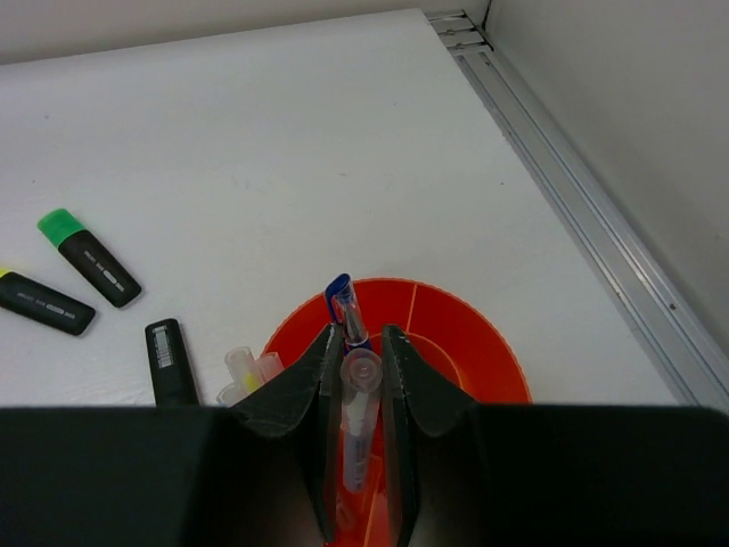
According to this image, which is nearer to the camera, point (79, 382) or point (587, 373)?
point (79, 382)

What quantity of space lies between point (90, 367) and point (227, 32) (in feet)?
1.322

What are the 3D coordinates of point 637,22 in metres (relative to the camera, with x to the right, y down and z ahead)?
(0.257, -0.232, 0.412)

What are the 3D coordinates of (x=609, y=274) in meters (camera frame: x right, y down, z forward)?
(0.227, 0.002, 0.406)

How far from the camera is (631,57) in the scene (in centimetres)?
42.7

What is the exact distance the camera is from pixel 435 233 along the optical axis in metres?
0.397

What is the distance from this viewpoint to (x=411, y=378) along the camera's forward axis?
3.73 inches

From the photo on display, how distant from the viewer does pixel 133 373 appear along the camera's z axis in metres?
0.320

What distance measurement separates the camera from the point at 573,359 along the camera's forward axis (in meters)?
0.346

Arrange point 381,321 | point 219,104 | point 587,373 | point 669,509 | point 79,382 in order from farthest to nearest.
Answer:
point 219,104
point 587,373
point 79,382
point 381,321
point 669,509

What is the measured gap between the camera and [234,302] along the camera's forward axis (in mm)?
352

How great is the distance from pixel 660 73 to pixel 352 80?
296 mm

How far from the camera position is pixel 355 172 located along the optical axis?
425mm

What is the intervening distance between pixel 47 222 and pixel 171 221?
9.4 centimetres

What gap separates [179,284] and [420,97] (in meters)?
0.315

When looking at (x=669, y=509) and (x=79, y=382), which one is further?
(x=79, y=382)

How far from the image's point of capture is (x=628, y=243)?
42.7 centimetres
